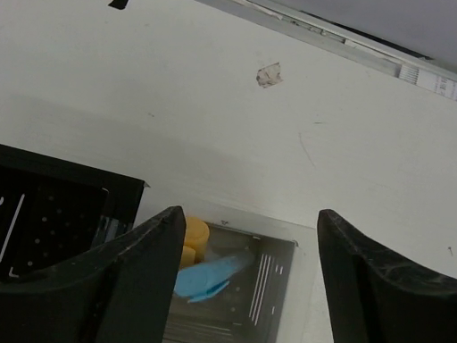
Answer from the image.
The black container at pixel (45, 220) sideways from the fingers: how far? In centimetres, please.
Answer:
left by 16.6
The white container at pixel (282, 259) sideways from the fingers: how far? In centimetres, please.
Answer:
right by 1.8
The blue marker at pixel (211, 276) sideways from the fingers: how far? In centimetres, please.
Answer:
left by 2.3
The blue marker at pixel (211, 276) is how far from the camera? In centimetres, please. Digits only.
Answer:
19.9
How far forward along the approach axis does the white container at pixel (282, 259) sit relative to the gripper's fingertips? In centimetres, please. Digits only.
Answer:
1.7
What's the forward offset of the black container at pixel (45, 220) from the fingertips along the tool axis? In centimetres, please. Digits only.
Answer:
6.5
